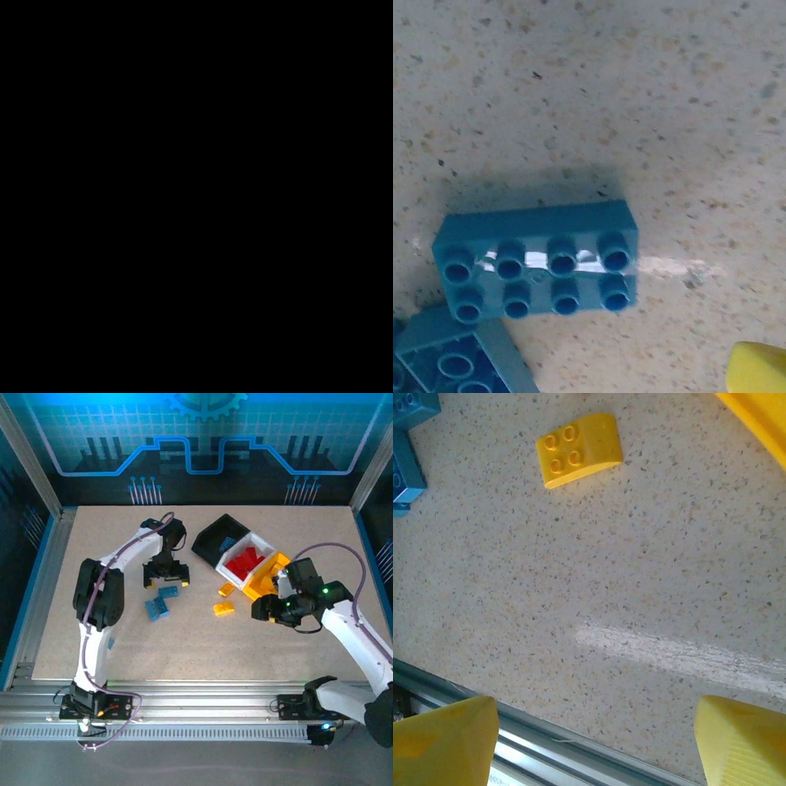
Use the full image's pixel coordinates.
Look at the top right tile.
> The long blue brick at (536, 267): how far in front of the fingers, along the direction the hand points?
Roughly 2.9cm ahead of the tips.
